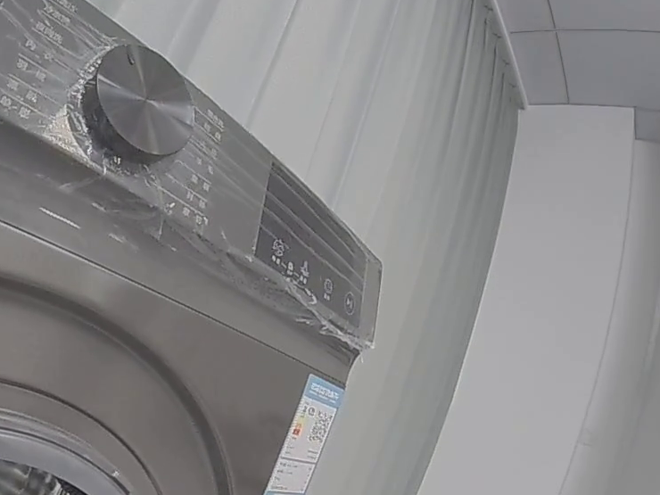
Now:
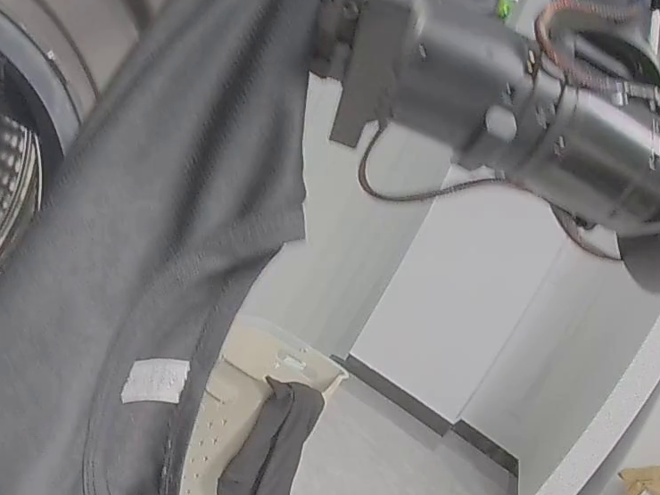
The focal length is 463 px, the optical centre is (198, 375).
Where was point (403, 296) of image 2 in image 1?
[440, 485]
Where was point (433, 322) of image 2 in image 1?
out of view
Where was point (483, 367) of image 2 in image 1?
out of view
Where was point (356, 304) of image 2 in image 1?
out of view
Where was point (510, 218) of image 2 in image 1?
[533, 390]
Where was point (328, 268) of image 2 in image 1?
[363, 475]
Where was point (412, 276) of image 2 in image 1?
[446, 464]
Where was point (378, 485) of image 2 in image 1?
out of view
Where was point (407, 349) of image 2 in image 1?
out of view
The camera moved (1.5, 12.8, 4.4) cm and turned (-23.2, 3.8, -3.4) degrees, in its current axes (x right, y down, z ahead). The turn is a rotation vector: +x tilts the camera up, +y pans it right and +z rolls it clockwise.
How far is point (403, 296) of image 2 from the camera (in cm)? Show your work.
Same point in image 1: (440, 485)
Lens distortion: too large to triangulate
Depth ≈ 233.4 cm
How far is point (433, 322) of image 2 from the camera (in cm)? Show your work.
Same point in image 1: out of view, so can't triangulate
Depth ≈ 227.2 cm
